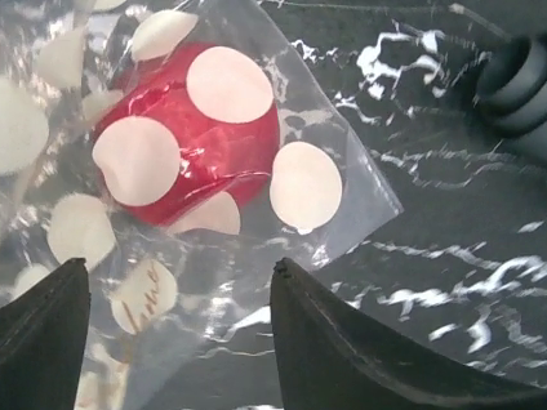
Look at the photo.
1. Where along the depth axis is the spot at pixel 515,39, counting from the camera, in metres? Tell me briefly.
0.263 m, roughly.
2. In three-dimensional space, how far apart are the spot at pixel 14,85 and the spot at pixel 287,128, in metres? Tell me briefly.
Somewhere around 0.132 m.
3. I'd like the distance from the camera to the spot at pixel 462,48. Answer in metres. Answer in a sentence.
That's 0.283 m.
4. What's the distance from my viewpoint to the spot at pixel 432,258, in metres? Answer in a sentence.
The camera is 0.300 m from the spot at pixel 432,258.
